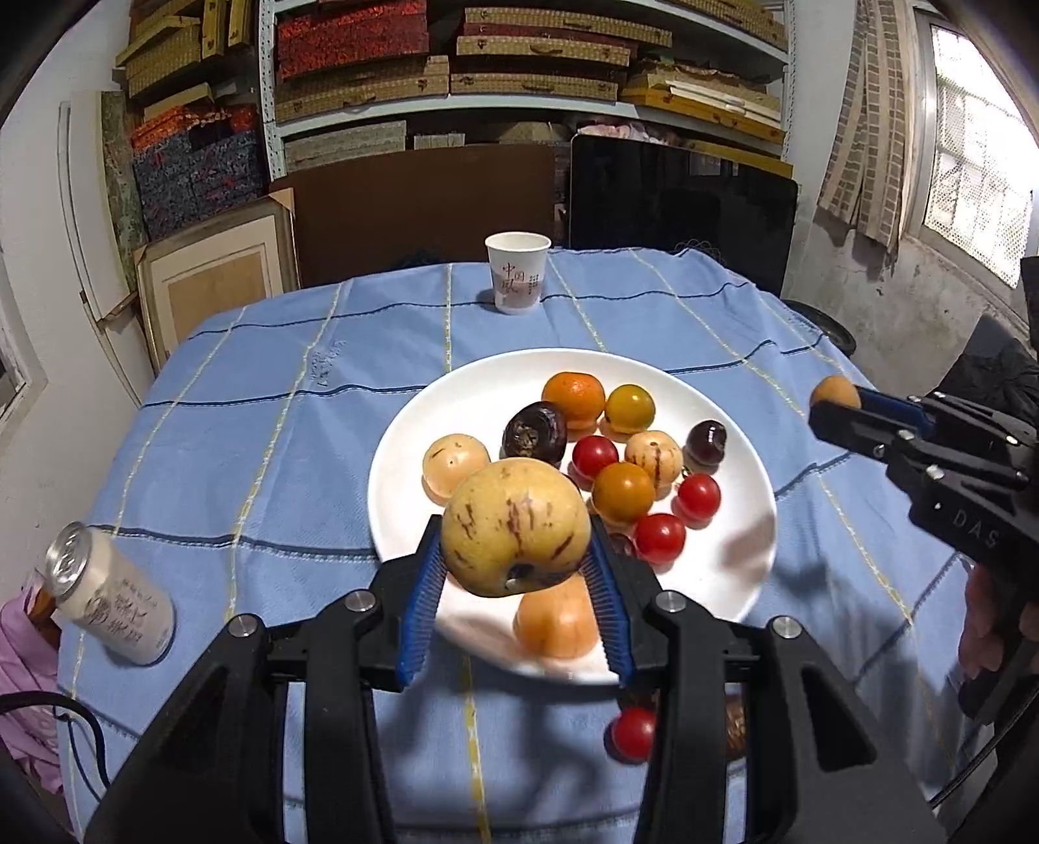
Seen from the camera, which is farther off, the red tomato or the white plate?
white plate

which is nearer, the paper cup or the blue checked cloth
blue checked cloth

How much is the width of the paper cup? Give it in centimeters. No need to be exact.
6

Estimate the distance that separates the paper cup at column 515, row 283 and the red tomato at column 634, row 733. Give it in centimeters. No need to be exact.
41

